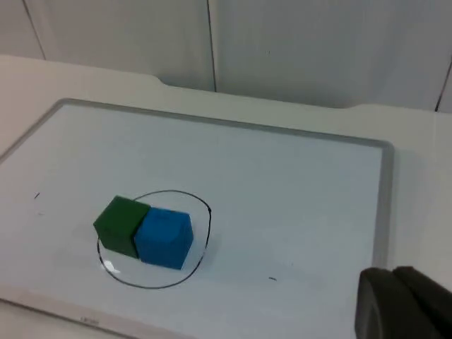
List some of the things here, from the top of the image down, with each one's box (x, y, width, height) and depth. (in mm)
1. whiteboard: [0, 100, 393, 239]; 561 mm
2. green cube: [94, 196, 56, 62]; 499 mm
3. blue cube: [134, 207, 60, 63]; 480 mm

